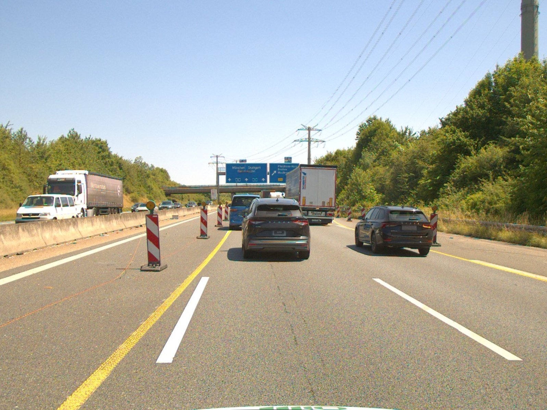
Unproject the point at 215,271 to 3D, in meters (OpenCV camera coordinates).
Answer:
(-1.28, 1.40, 12.19)

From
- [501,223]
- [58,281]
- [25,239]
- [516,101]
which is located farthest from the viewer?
[516,101]

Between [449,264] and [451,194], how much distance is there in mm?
25577

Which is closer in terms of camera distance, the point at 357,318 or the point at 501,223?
the point at 357,318

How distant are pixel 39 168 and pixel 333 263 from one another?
72069 millimetres

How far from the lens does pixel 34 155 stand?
253 feet

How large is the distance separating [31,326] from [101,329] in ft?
3.04

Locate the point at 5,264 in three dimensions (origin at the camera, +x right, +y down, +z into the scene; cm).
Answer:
(-638, 135, 1314)

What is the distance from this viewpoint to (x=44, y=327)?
6.76m

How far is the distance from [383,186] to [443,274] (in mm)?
53234

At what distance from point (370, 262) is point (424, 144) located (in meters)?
42.9

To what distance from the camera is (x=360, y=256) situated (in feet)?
52.6

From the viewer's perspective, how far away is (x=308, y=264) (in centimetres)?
1365

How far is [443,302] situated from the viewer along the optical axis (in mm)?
8723

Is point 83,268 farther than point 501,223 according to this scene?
No

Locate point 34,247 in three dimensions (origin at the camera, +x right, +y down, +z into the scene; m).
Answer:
(-7.12, 1.22, 16.42)

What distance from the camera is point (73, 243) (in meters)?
19.3

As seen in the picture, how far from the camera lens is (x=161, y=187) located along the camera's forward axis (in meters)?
12.5

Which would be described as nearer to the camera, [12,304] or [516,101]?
[12,304]

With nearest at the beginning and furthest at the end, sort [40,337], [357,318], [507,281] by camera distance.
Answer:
1. [40,337]
2. [357,318]
3. [507,281]

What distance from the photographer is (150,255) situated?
12.4 m

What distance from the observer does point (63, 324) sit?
6.89 metres

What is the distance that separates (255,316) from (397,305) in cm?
234
